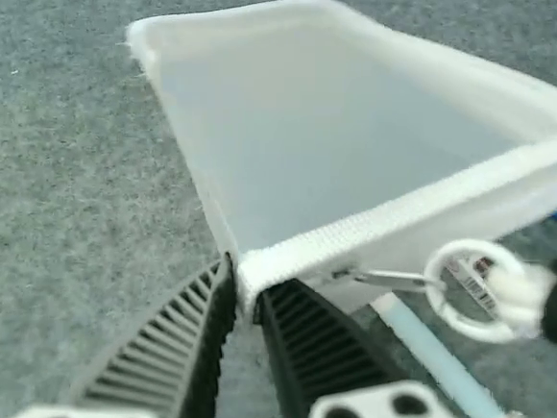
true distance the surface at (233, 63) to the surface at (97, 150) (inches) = 4
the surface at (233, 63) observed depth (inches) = 10
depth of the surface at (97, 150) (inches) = 10
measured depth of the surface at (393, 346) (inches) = 7
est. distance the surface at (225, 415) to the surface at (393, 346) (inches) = 3
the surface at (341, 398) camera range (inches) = 3
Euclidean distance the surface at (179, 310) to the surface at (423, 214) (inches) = 3
